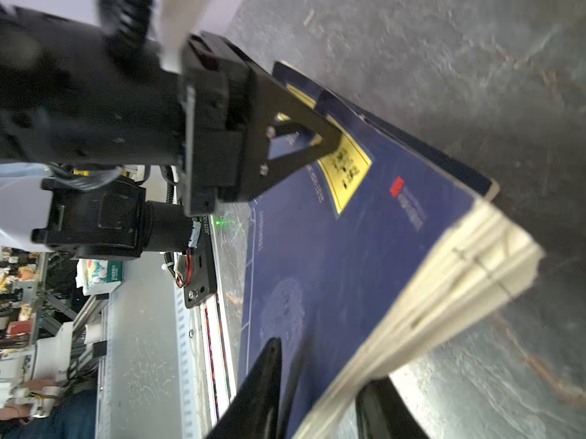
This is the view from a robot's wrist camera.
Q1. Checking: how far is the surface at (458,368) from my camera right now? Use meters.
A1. Roughly 0.132 metres from the viewpoint.

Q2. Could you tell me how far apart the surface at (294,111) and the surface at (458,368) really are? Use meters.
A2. Straight line: 0.162 metres.

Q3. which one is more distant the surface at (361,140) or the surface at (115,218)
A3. the surface at (115,218)

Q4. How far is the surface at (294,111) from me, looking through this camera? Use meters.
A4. It's 0.133 metres away.

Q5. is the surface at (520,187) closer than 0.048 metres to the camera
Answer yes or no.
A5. No.

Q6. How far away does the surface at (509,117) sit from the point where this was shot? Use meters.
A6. The depth is 0.125 metres.

